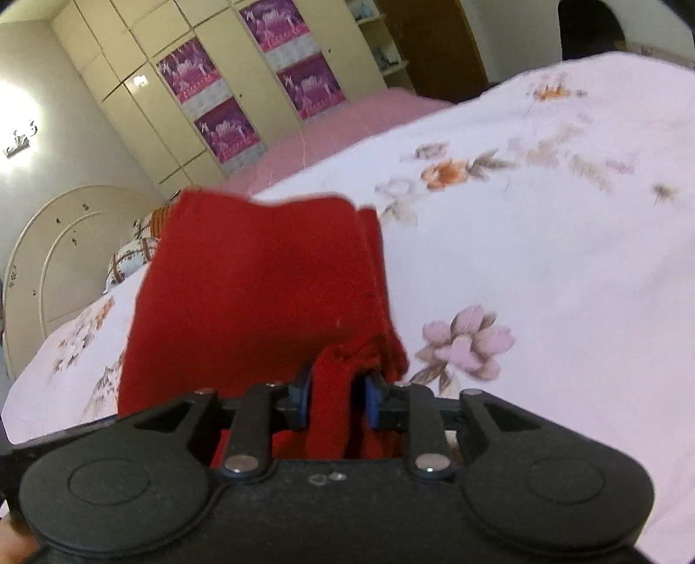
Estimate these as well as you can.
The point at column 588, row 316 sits 14.0 cm from the camera.
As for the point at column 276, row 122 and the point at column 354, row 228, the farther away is the point at column 276, row 122.
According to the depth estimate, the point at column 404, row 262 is 24.1 cm from the camera.
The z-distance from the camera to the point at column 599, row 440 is 9.9 cm.
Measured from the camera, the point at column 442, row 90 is 256.1 cm away.
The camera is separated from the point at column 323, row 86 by 211.1 cm.
